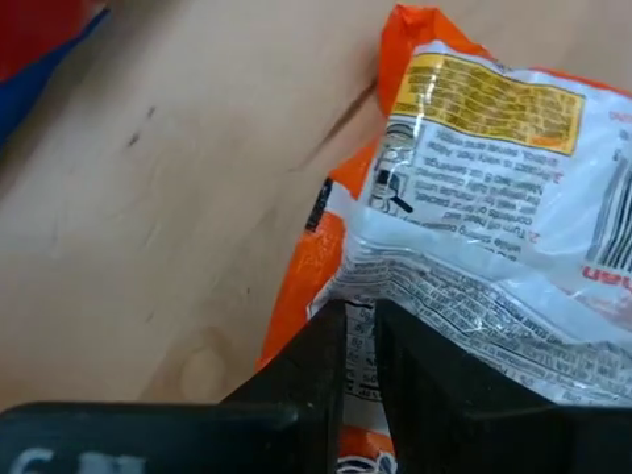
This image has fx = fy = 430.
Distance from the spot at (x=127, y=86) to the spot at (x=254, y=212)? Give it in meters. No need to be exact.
about 0.04m
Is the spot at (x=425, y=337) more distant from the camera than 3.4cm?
yes
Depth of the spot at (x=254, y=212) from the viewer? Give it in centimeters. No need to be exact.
about 11cm
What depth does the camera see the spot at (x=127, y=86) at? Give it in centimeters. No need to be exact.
about 9cm
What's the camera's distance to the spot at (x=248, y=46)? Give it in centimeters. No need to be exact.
about 10cm
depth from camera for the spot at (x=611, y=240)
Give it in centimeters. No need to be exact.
about 10cm
